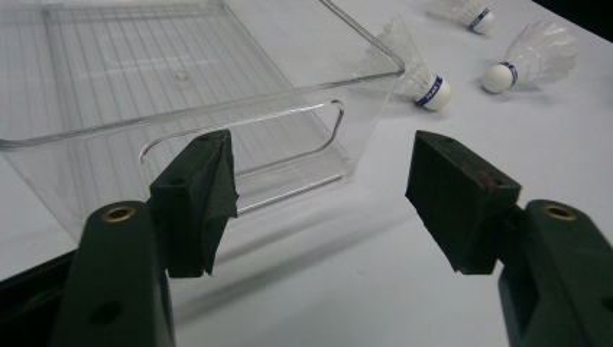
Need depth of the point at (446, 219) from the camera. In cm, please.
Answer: Approximately 9.0 cm.
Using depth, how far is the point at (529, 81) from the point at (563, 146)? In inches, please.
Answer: Approximately 3.0 in.
